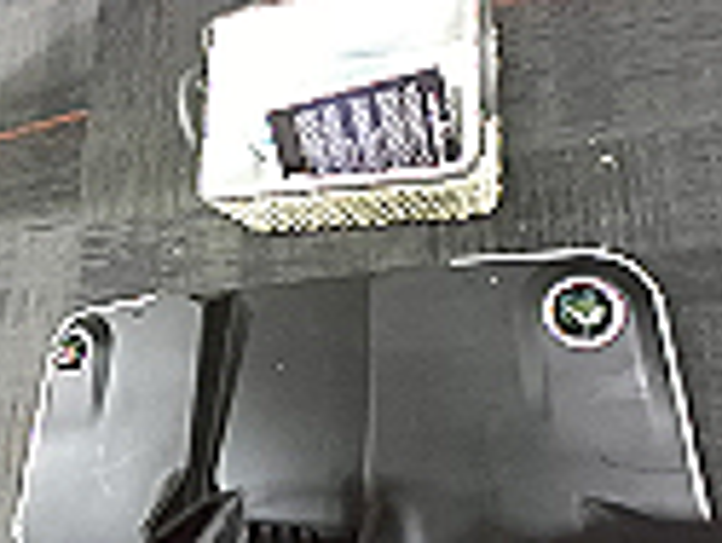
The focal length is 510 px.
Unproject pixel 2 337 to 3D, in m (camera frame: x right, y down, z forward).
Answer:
(-0.760, 0.141, 1.008)

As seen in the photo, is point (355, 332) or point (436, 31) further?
point (436, 31)

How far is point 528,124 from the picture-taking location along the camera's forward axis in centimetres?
72.4

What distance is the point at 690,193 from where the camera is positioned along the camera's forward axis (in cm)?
64.1

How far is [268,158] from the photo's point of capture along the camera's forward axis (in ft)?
2.691

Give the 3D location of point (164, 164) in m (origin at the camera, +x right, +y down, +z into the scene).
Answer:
(-0.376, -0.205, 0.940)

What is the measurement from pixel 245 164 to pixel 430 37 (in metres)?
0.331

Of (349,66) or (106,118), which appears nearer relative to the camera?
(349,66)

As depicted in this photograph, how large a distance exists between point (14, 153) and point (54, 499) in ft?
3.014

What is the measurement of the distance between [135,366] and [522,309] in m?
0.406

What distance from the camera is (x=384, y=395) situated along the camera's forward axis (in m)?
0.439

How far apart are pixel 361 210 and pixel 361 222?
62 mm

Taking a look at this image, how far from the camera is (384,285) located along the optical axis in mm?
469

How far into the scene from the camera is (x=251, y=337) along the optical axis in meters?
0.547

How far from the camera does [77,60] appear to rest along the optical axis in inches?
42.89

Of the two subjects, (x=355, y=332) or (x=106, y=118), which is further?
(x=106, y=118)

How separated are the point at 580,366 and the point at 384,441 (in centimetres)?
16.6

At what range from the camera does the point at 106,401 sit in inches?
21.18

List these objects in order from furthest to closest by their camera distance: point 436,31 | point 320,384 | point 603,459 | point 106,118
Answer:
point 106,118, point 436,31, point 320,384, point 603,459

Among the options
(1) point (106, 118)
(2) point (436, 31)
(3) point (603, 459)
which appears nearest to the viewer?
(3) point (603, 459)

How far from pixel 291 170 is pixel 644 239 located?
46.6 cm

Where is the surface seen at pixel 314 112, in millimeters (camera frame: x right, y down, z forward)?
(-63, -214, 678)

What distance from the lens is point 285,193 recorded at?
0.640m
